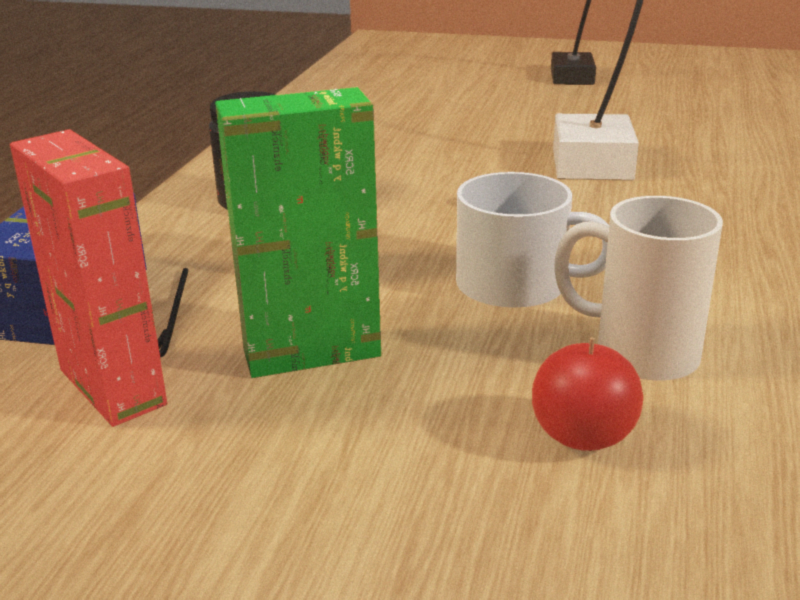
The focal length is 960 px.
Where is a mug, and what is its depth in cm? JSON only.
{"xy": [651, 281], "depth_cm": 60.5}
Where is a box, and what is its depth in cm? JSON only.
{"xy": [92, 272], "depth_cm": 55.3}
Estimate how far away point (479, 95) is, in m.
1.198
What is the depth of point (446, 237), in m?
0.837
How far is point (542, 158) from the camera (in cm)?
100.2
